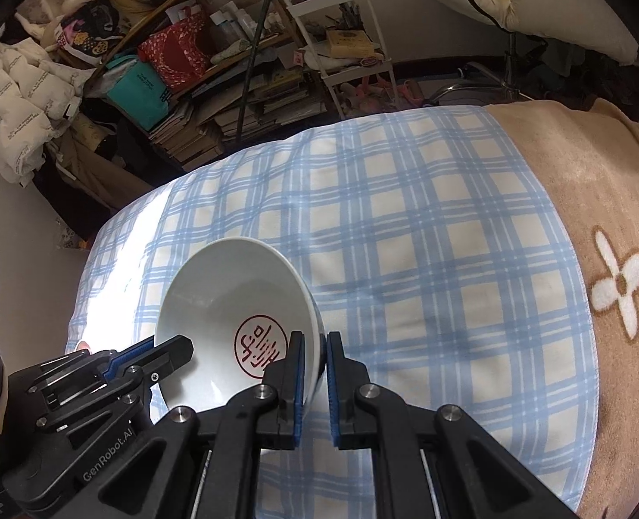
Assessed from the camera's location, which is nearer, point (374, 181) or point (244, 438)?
point (244, 438)

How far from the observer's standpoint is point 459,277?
0.556 feet

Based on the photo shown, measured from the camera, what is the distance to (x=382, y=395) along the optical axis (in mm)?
75

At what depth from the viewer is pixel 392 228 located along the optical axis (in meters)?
0.209

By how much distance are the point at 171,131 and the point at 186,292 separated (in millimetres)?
968

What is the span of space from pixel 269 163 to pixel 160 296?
8.21 inches

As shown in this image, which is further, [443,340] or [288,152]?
[288,152]

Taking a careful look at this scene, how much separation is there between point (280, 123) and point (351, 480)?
3.347 ft

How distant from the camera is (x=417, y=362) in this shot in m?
0.161

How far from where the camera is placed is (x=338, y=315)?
0.199m

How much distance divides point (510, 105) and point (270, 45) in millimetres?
743

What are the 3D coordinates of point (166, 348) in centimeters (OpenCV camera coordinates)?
(-8.9, 5.1, 13.0)

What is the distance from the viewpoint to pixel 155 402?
22.5 centimetres

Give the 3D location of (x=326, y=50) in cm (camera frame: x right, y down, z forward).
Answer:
(2.2, -56.3, 55.2)

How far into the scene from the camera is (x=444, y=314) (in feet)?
0.542

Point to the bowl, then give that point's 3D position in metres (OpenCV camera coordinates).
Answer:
(224, 296), at (-0.060, 0.023, 0.159)

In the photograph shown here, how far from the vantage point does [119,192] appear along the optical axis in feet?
2.917
